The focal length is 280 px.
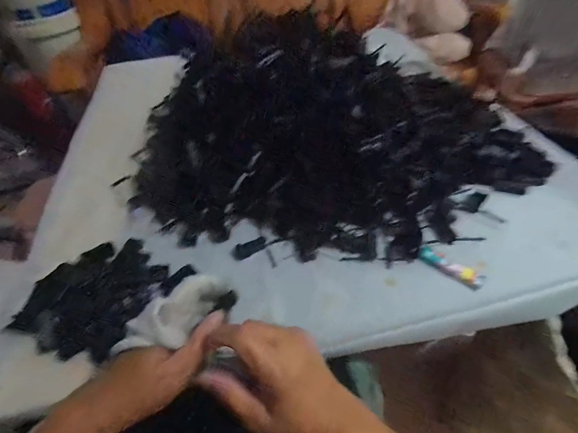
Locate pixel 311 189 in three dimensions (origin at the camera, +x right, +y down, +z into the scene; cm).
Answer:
(3.3, -4.1, 41.8)

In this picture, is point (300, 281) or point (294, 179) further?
point (294, 179)

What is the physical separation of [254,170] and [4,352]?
37.0 cm

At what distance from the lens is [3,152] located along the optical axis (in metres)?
1.040

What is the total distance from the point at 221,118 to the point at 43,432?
15.46 inches

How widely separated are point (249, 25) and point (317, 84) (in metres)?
0.121

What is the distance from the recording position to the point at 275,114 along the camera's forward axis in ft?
1.372

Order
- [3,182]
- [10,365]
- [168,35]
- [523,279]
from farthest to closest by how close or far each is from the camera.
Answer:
[168,35] → [3,182] → [523,279] → [10,365]

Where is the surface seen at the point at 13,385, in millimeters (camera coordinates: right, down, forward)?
(-301, 186, 308)

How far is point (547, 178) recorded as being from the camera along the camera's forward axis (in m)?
0.464

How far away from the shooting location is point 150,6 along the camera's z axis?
1.149m

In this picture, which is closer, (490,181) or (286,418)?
(286,418)

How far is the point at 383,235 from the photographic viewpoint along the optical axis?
405mm

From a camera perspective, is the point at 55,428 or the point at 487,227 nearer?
the point at 55,428

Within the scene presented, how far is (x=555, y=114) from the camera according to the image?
634 mm

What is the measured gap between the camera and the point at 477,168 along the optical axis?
18.14 inches

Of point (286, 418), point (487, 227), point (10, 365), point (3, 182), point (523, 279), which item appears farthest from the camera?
point (3, 182)

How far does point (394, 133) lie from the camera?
1.358ft

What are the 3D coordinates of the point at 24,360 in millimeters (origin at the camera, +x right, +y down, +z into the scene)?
(-299, 163, 318)

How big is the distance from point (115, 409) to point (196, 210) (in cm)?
27.4

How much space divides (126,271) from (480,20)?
1.599 m

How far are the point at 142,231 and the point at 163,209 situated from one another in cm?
4.5

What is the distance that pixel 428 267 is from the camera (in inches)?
14.74
